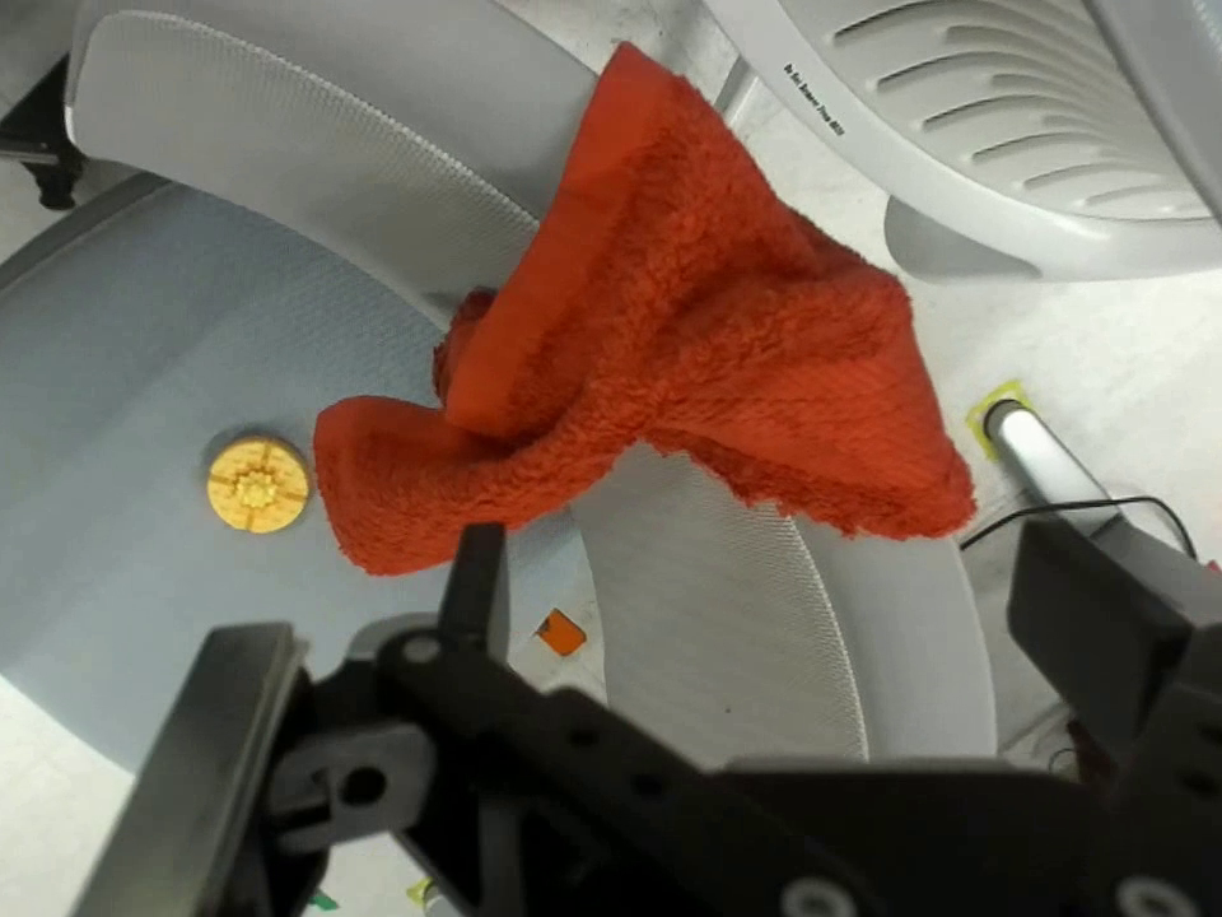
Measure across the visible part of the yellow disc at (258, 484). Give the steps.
True size ≈ 7.2 cm
Edge pixels: (258, 437), (258, 533)
Apparent size = 533 - 437 = 96 px
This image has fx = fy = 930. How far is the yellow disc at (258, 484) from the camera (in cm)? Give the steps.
Distance from the camera = focal length × true size / apparent size = 930 × 7.2 / 96 = 69.8 cm
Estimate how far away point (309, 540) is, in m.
0.717
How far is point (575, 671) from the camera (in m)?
1.293
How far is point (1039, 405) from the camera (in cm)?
125.7
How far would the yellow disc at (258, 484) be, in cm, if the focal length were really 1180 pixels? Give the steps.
Distance from the camera = focal length × true size / apparent size = 1180 × 7.2 / 96 = 88.5 cm
